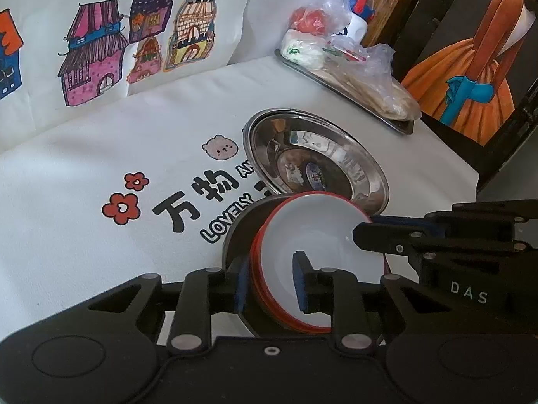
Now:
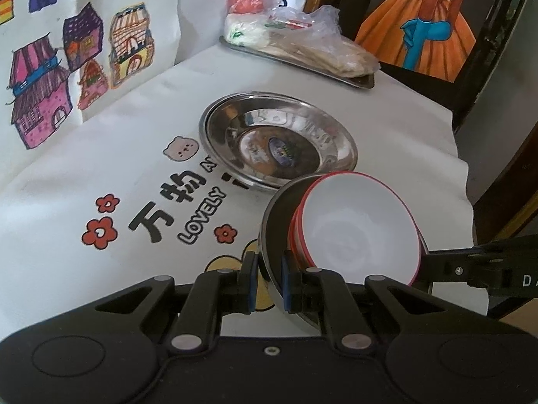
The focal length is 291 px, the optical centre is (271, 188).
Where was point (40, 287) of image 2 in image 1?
[46, 245]
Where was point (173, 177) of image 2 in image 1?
[207, 173]
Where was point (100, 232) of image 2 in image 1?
[123, 207]
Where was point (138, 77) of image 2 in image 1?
[191, 67]
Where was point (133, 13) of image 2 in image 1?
[202, 2]
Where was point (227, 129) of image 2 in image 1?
[270, 141]
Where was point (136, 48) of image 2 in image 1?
[196, 38]
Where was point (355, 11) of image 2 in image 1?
[403, 58]
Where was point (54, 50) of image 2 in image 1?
[120, 16]
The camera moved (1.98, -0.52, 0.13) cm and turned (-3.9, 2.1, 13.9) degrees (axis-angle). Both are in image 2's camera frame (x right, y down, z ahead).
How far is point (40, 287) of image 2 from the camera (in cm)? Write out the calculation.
In image 1: (46, 245)
Lens distortion: too large to triangulate
Depth by eye ≈ 16.4 cm
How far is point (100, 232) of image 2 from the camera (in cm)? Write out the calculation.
In image 1: (123, 207)
Lens distortion: too large to triangulate
Depth by eye ≈ 21.4 cm
